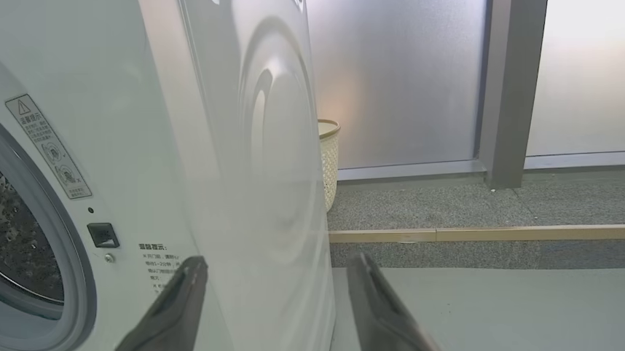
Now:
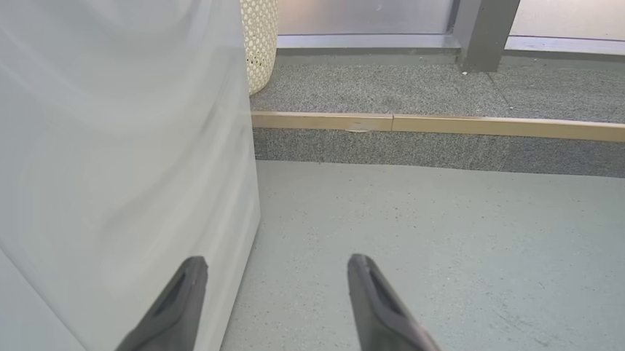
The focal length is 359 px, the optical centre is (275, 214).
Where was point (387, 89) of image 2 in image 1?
[429, 207]
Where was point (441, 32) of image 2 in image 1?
[468, 158]
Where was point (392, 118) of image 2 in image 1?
[436, 230]
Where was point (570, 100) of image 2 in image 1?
[587, 206]
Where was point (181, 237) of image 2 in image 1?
[299, 323]
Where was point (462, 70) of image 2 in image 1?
[491, 188]
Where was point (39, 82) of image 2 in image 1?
[264, 244]
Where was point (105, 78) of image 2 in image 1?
[279, 236]
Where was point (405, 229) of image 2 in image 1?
[458, 321]
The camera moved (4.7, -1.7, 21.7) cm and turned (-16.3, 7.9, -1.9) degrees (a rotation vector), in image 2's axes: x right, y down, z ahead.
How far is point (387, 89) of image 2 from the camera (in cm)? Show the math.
Match in image 1: (429, 207)
Lens distortion: small
Without the rotation = (429, 207) rotated by (16.3, -7.9, 1.9) degrees = (380, 109)
Shift in y = 109 − 89 = 20 px
Pixels from centre = 109 − 214 = -105 px
Depth = (focal length × move down − pixels from centre × move ahead) / shift = (359 × (-1.7) − (-105) × 21.7) / 20 = (-610.3 − (-2278.5)) / 20 = 1668.2 / 20 = 83.4 cm
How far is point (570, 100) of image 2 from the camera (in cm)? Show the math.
Match in image 1: (587, 206)
Lens distortion: too large to triangulate
Estimated depth ≈ 75.8 cm
